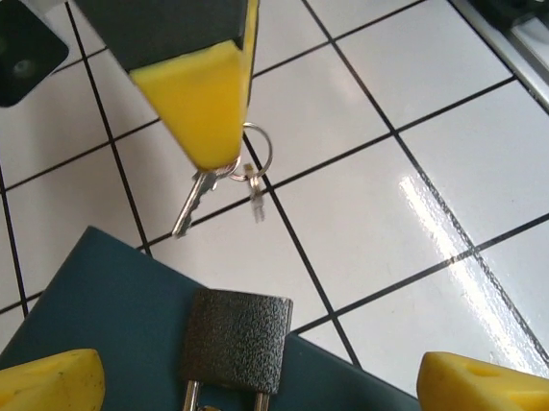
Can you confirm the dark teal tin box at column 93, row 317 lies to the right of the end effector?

No.

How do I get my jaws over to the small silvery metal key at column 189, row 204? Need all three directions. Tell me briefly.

0.024 m left, 0.024 m up and 0.050 m forward, relative to the hand.

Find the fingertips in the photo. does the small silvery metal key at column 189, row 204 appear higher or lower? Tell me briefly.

In the photo, the small silvery metal key at column 189, row 204 appears higher than the fingertips.

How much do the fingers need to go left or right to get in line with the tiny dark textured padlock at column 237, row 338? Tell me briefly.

Looks like 0.007 m left.

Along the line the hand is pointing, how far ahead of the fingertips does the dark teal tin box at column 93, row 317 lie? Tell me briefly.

0.037 m forward.

